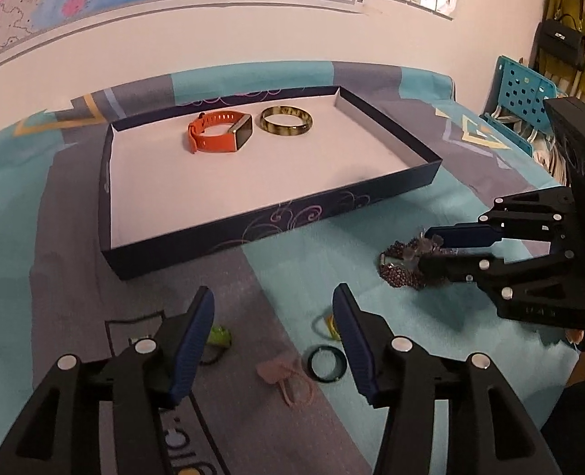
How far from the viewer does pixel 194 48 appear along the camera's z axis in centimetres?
29.7

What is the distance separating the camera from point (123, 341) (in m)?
0.134

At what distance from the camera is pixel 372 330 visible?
8.8 cm

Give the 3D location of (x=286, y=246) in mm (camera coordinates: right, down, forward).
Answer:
(-4, 6, 196)

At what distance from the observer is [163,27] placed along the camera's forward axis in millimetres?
255

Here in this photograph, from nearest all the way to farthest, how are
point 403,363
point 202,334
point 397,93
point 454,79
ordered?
point 403,363, point 202,334, point 397,93, point 454,79

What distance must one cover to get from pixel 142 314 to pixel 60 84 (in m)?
0.331

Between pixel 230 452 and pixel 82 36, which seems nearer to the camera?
pixel 230 452

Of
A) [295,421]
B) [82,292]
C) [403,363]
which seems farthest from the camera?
[82,292]

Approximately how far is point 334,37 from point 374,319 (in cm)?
45.0

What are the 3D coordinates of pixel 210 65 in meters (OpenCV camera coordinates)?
(-0.111, -0.238, 0.324)

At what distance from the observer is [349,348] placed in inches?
3.67

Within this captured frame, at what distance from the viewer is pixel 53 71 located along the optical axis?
0.211 m

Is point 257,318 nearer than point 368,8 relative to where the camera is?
Yes

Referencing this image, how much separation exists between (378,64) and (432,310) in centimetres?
46.3

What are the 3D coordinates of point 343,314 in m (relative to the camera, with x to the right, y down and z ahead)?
(0.020, 0.030, 0.105)

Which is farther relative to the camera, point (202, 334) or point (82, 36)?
point (82, 36)

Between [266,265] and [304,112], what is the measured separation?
0.215 m

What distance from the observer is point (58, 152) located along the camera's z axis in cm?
24.2

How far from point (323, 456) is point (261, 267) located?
4.86 inches

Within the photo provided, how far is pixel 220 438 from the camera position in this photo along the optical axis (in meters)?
0.111

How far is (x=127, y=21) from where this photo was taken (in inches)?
8.82
